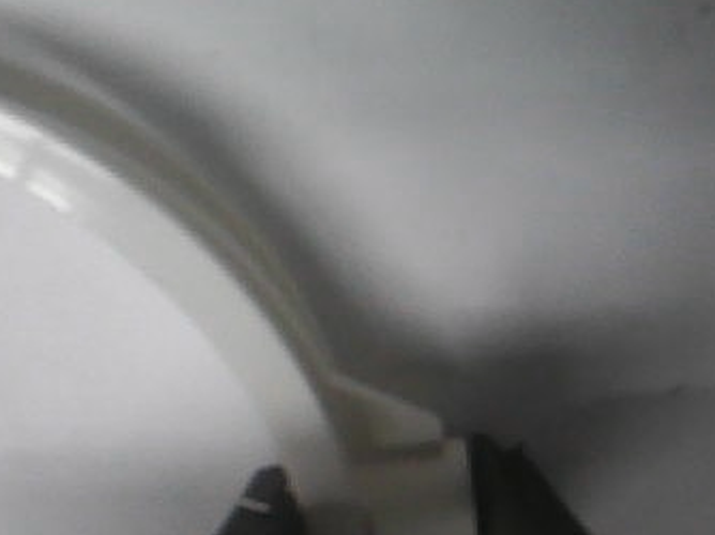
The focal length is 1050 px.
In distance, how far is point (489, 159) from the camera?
0.12 m

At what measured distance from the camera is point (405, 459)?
0.11 m

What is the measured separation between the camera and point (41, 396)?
0.14 m

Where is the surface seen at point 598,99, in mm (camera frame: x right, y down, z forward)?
(27, -19, 119)

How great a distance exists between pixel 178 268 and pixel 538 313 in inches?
1.74

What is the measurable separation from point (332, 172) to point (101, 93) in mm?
28

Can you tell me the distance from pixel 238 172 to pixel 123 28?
0.84 inches

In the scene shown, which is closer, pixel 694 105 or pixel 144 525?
pixel 694 105

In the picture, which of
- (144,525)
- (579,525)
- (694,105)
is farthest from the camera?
(144,525)

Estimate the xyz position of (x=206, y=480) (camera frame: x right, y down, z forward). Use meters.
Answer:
(-0.019, 0.027, 0.136)

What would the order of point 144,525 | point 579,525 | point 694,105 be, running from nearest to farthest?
point 579,525 → point 694,105 → point 144,525

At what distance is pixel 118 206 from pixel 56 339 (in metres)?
0.04

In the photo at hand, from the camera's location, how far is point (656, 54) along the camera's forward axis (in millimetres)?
117

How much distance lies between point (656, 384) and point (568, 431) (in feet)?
0.04

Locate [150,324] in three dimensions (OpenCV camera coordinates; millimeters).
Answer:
(-26, 7, 132)

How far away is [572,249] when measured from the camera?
0.404ft

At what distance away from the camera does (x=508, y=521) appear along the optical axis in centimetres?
9.8

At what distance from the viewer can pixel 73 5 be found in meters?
0.12

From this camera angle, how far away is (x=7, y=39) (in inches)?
4.95

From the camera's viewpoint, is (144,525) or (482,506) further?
(144,525)

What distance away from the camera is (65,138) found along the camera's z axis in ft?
0.34

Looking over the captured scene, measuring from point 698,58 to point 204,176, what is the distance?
5.7 cm
